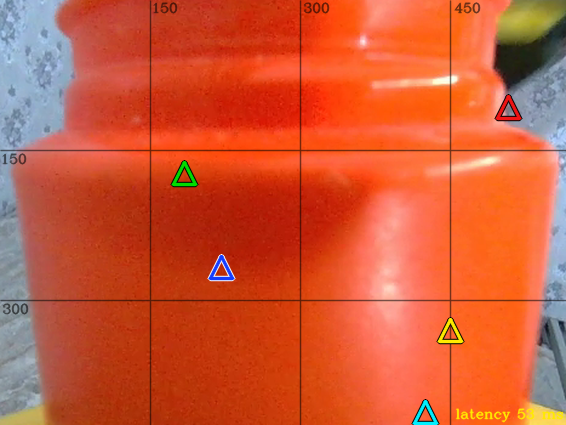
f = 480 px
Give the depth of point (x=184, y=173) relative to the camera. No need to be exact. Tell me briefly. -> Maybe 4cm.
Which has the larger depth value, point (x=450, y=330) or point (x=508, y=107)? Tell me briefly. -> Point (x=508, y=107), by depth.
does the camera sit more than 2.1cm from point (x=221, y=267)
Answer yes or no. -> yes
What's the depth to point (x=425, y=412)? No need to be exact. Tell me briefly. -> Roughly 5cm.
